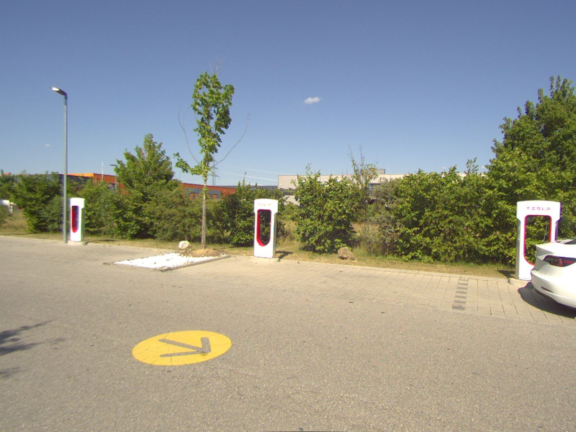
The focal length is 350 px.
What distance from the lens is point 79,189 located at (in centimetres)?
1851

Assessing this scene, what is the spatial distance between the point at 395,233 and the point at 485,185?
301cm

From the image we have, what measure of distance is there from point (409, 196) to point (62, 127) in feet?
46.5

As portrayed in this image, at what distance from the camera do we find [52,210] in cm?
1989

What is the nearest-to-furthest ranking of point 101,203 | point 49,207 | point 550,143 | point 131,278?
point 131,278
point 550,143
point 101,203
point 49,207

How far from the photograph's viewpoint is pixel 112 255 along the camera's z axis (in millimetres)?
11454

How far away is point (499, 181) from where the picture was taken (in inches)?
374

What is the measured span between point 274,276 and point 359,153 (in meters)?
5.54

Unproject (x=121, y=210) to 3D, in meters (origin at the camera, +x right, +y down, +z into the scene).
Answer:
(-7.71, -0.24, 16.96)

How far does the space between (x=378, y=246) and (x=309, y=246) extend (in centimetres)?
243

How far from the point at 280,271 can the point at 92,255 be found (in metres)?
6.62

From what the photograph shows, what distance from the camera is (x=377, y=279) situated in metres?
7.88

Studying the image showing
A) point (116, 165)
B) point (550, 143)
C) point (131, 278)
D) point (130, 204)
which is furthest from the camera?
point (116, 165)

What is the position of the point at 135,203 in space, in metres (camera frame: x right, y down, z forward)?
(-6.90, -0.55, 16.52)

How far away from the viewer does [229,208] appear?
13.8 m

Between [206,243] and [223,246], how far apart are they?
1.00m

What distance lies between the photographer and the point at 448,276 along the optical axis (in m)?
8.16

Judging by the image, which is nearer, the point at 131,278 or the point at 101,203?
the point at 131,278

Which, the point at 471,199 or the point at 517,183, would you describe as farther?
the point at 471,199

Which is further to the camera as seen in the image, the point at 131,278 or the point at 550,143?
the point at 550,143

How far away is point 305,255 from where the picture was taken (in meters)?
11.2

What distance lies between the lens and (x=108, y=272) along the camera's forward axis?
8.55 metres

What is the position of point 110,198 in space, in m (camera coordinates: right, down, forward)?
(-8.11, -0.77, 16.72)
